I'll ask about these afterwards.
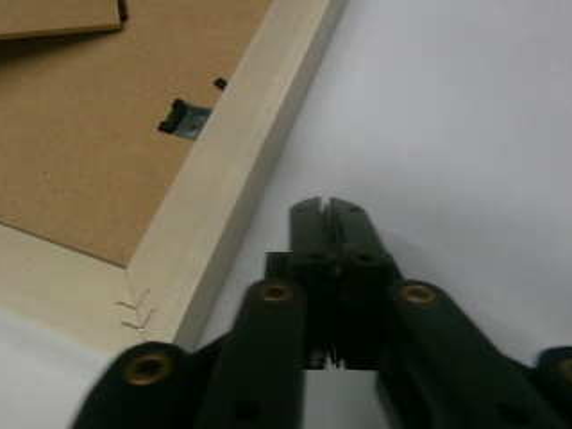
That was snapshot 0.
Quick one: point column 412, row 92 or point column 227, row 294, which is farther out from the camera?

point column 412, row 92

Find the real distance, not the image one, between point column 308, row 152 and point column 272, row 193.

2.2 cm

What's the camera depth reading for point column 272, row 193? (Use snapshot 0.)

14.1 cm

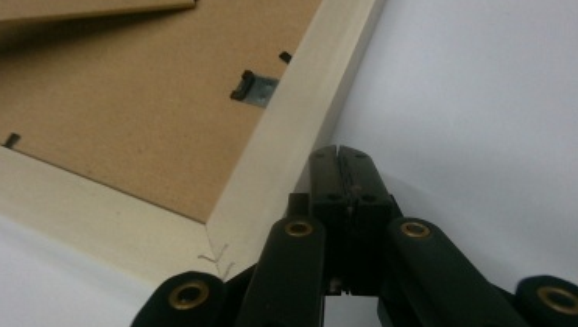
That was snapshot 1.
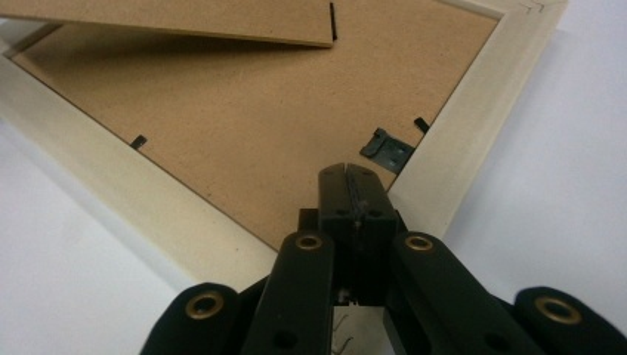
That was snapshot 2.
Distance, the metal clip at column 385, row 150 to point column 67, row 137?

14.8 cm

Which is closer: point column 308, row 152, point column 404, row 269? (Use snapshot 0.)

point column 404, row 269

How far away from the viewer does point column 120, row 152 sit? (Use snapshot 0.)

13.3 cm

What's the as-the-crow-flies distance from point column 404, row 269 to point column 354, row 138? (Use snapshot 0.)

5.4 cm

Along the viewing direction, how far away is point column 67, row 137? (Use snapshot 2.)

15.2 cm

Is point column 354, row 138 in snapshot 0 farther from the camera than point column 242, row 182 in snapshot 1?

yes

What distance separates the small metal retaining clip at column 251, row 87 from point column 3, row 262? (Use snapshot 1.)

12.0 cm

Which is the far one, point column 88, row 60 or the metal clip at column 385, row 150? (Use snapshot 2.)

point column 88, row 60

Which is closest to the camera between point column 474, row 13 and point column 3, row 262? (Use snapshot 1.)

point column 3, row 262

